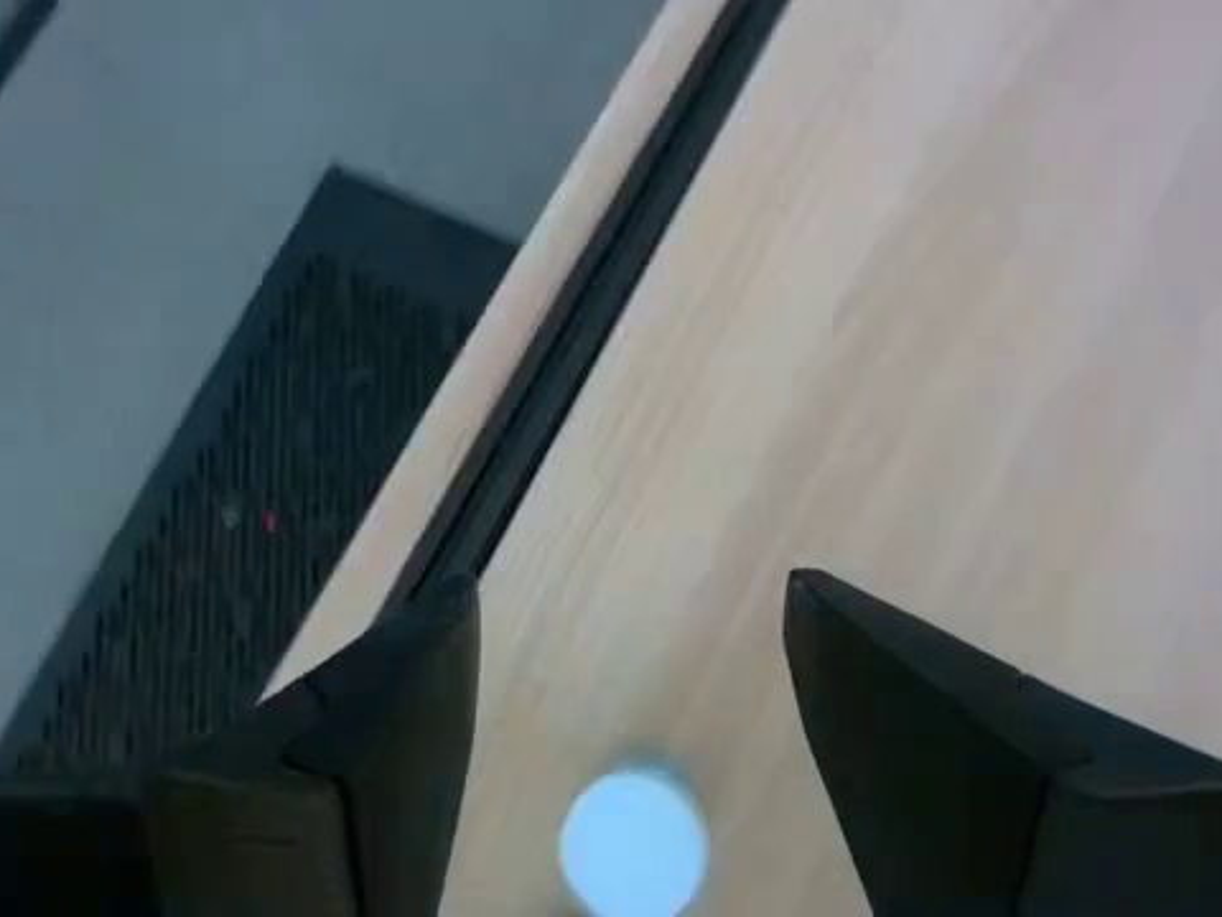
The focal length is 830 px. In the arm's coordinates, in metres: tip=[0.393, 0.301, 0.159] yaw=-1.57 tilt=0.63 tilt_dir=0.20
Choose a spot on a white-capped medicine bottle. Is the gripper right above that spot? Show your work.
White-capped medicine bottle: pixel (632, 834)
Spot straight below the gripper: (660, 650)
Offset right in the image ≈ -0.005 m
Offset up in the image ≈ -0.037 m
Image right, in the arm's axes = (cos(yaw), sin(yaw)) = (cos(-1.57), sin(-1.57)) = (0.001, -1.000)
Image up, in the arm's axes = (-sin(yaw), cos(yaw)) = (1.000, 0.001)
Move = offset right × image right + offset up × image up = -0.005 × (0.001, -1.000) + (-0.037) × (1.000, 0.001) = (-0.037, 0.005) m
New position = tip + move = (0.393, 0.301) + (-0.037, 0.005) = (0.356, 0.306) m
Length of the move = √((-0.037)² + 0.005²) = 0.037 m
Lined up (within 0.02 m)? 0.037 ≥ 0.02, so no
